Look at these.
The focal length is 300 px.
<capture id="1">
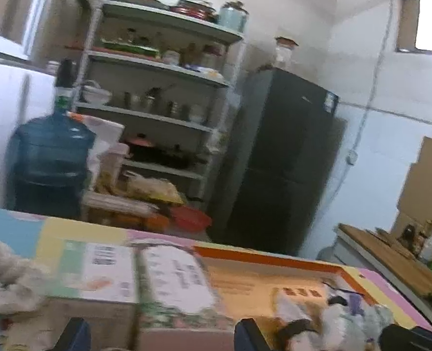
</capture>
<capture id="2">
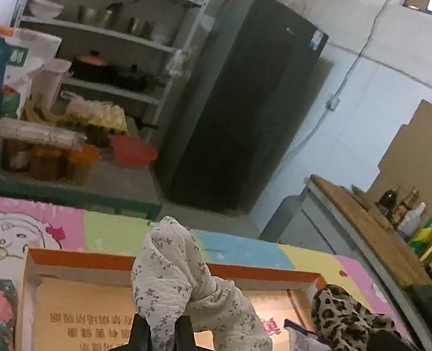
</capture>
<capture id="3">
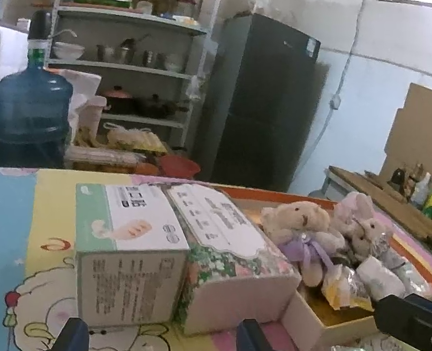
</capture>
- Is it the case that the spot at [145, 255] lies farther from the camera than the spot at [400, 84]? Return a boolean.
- False
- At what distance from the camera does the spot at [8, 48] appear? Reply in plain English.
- Roughly 0.83m.
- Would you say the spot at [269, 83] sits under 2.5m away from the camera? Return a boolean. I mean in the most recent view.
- True
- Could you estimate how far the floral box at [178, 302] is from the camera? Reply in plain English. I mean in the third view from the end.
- Estimated at 0.22m.
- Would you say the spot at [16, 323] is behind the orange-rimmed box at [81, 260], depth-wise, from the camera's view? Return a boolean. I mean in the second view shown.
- False
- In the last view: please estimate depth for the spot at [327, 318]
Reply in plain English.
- It's roughly 0.24m from the lens.
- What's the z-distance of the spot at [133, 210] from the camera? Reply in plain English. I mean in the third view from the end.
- 1.02m.
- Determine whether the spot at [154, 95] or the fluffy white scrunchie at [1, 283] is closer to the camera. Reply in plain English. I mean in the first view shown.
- Going with the fluffy white scrunchie at [1, 283].
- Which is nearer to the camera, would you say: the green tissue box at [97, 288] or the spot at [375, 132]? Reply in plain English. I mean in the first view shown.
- The closer one is the green tissue box at [97, 288].
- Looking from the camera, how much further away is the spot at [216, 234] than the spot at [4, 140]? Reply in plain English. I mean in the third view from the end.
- That's about 1.44m.
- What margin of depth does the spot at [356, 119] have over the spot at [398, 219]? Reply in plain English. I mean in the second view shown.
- About 0.42m.
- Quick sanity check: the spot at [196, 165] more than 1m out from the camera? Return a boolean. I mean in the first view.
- True
